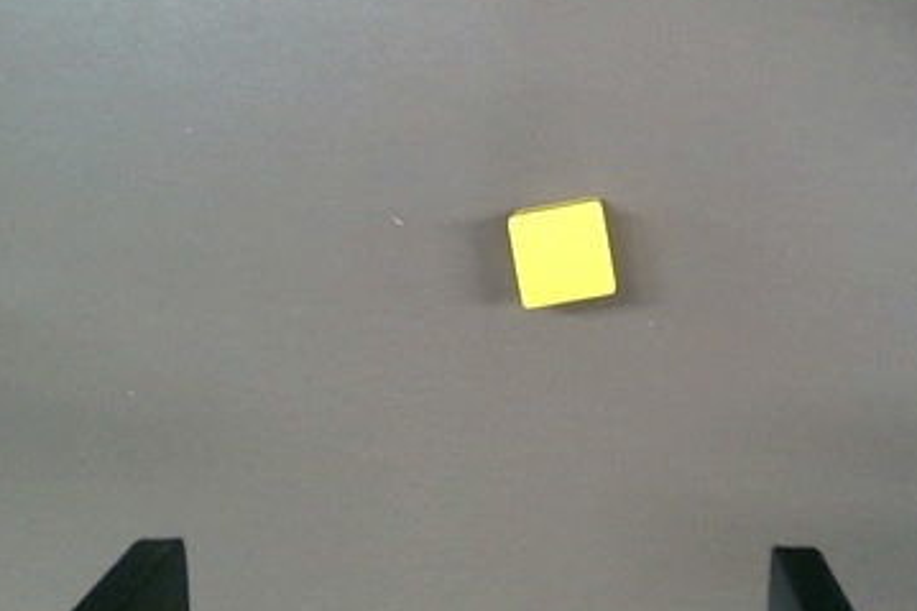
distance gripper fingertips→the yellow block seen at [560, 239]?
0.354 m.

